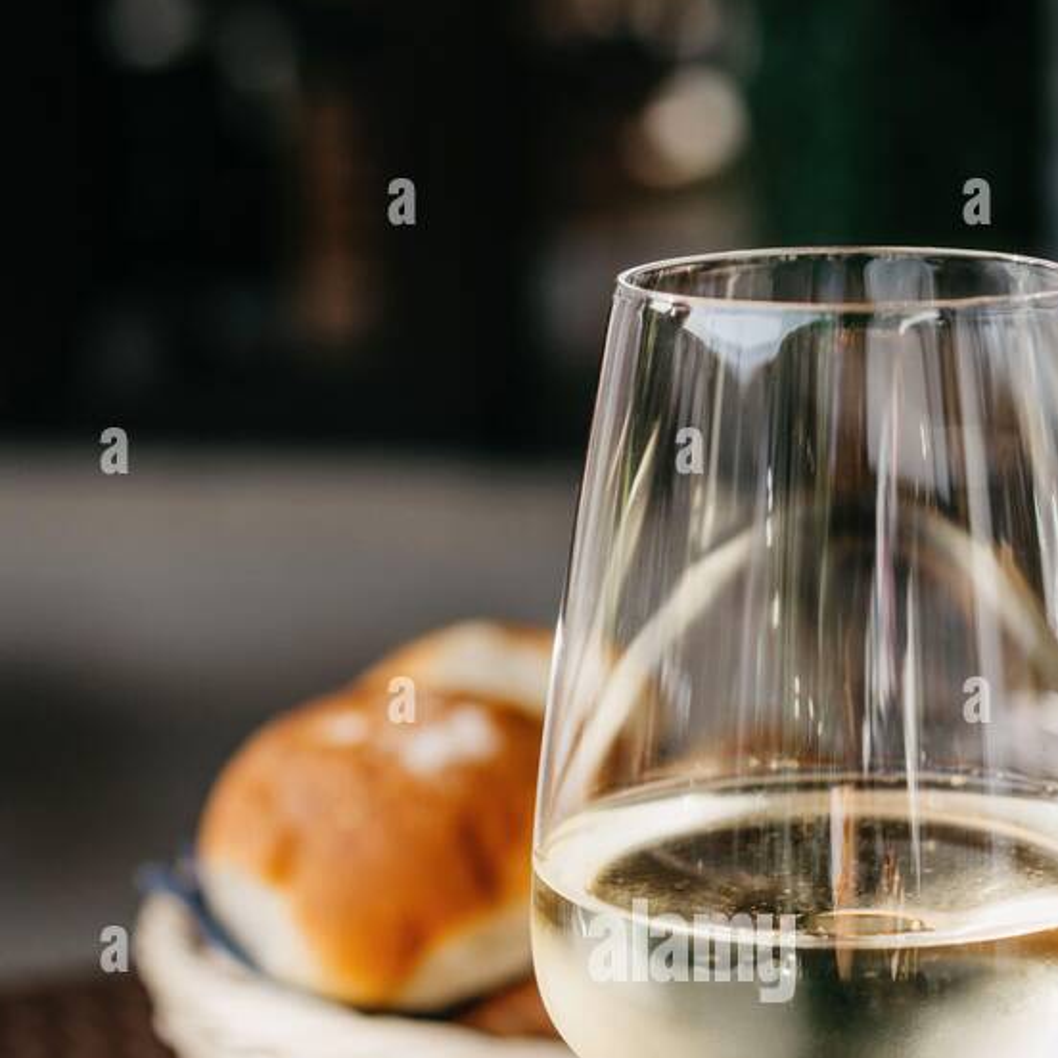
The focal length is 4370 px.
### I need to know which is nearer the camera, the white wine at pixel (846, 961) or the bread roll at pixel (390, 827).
The closer one is the white wine.

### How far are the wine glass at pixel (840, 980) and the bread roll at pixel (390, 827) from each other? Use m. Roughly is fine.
It comes to 0.34 metres.

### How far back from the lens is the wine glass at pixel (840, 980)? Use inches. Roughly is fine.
Roughly 21 inches.

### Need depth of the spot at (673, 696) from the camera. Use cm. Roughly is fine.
Close to 56 centimetres.

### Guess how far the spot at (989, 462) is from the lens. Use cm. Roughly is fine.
I'd estimate 54 centimetres.

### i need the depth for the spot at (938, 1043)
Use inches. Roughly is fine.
22 inches.

